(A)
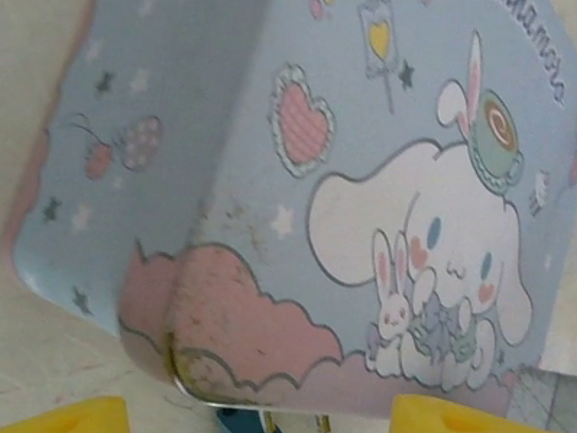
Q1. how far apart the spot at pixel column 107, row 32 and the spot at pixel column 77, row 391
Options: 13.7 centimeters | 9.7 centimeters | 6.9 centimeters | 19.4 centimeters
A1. 9.7 centimeters

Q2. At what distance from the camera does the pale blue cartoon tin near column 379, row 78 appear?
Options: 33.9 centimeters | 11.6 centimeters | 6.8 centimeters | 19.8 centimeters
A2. 11.6 centimeters

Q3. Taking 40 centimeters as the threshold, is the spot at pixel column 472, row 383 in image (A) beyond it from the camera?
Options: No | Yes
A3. No

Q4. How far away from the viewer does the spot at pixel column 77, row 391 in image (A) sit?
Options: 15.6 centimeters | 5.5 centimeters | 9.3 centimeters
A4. 15.6 centimeters

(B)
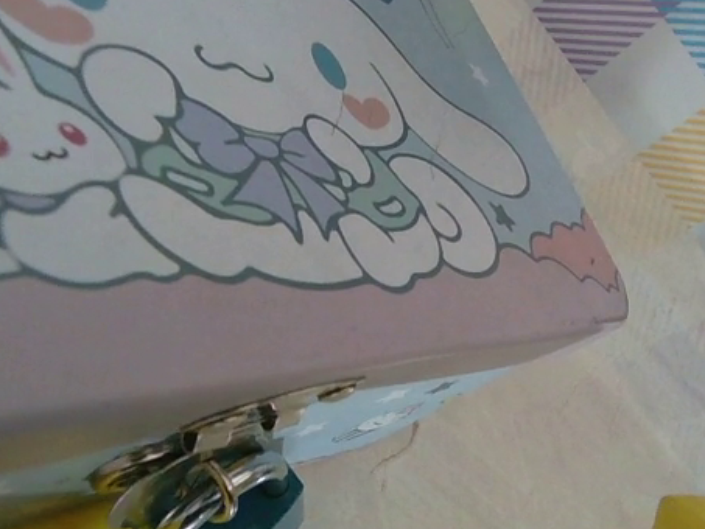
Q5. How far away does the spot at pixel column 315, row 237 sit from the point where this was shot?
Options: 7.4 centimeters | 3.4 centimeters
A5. 7.4 centimeters

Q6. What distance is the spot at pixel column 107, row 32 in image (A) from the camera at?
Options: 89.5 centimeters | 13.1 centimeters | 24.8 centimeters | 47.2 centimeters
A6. 13.1 centimeters

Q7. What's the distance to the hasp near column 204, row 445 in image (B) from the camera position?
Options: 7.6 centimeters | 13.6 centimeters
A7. 7.6 centimeters

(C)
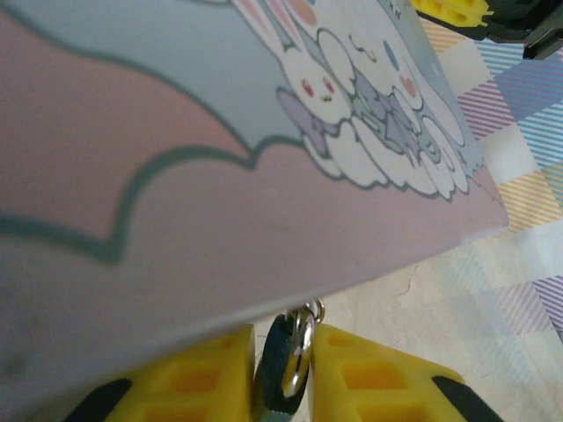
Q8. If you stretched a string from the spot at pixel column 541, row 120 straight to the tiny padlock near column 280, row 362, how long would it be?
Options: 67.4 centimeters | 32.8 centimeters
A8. 67.4 centimeters

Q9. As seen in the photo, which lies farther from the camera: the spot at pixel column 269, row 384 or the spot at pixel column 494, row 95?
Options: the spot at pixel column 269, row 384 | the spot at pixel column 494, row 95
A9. the spot at pixel column 494, row 95

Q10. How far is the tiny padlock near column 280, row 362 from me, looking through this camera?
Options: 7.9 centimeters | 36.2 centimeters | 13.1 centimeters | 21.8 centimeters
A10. 7.9 centimeters

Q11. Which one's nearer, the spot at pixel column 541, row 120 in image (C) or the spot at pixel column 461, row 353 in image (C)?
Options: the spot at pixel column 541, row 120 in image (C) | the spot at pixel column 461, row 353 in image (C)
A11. the spot at pixel column 461, row 353 in image (C)

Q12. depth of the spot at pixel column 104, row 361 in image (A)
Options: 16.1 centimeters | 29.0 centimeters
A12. 16.1 centimeters

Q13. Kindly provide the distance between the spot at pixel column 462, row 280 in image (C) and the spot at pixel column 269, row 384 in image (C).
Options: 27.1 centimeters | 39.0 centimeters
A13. 27.1 centimeters

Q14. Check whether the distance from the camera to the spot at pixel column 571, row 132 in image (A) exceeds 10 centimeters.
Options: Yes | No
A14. Yes

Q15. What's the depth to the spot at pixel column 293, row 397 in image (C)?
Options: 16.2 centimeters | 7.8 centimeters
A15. 7.8 centimeters

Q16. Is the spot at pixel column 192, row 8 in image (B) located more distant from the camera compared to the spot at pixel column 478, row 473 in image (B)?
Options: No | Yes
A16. No

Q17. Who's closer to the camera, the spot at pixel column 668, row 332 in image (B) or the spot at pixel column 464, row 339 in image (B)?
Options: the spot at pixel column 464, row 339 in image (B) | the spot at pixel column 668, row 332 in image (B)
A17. the spot at pixel column 464, row 339 in image (B)

